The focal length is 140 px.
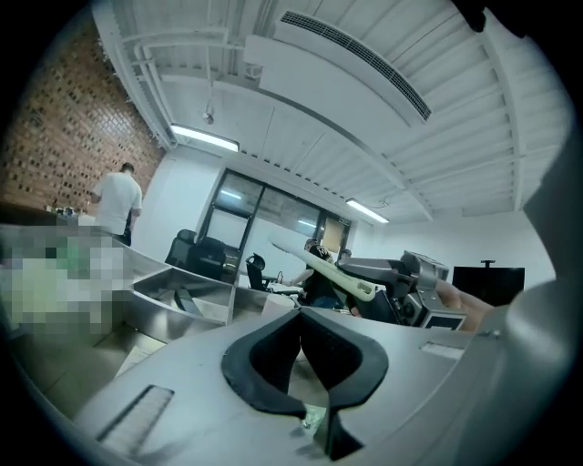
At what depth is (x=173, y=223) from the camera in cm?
207.5

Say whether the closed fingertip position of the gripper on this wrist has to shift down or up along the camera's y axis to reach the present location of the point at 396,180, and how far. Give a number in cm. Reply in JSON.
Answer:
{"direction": "up", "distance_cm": 84.4}

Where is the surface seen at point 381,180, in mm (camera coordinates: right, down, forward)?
(1547, -929, 2094)

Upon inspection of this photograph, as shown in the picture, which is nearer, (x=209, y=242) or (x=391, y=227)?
(x=209, y=242)

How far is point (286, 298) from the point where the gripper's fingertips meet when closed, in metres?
0.324

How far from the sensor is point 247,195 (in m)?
2.852

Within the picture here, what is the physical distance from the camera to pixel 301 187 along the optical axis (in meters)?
2.858

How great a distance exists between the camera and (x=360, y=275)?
0.180m

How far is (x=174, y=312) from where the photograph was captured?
0.167 m

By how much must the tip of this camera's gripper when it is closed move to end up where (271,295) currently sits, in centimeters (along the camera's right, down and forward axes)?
(-7.5, 13.4, 28.0)

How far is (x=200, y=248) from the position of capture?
4.706 ft

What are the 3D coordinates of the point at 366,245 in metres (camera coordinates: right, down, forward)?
(1.996, 0.329, 3.476)

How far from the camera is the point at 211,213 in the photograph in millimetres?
2571

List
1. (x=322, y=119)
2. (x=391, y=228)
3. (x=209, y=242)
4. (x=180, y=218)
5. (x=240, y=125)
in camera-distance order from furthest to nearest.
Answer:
1. (x=391, y=228)
2. (x=180, y=218)
3. (x=240, y=125)
4. (x=209, y=242)
5. (x=322, y=119)

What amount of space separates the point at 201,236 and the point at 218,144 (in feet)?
5.715

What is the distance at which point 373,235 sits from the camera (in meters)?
3.654

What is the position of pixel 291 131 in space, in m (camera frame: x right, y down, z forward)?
(-0.019, -1.469, 1.713)

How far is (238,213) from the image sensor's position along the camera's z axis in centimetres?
273.9

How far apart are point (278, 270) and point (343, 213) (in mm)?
2166

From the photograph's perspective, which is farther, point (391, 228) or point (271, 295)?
point (391, 228)

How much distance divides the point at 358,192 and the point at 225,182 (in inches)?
113.36

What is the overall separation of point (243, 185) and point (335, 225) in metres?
2.471

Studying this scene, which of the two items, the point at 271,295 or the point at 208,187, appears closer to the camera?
the point at 271,295

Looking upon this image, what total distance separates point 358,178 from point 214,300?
8.875 ft

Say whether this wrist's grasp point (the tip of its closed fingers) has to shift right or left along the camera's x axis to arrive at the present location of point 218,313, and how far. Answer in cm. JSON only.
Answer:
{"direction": "left", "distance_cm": 22.3}

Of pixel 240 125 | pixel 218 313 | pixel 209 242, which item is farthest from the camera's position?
pixel 240 125

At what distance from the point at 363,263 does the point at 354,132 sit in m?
1.551
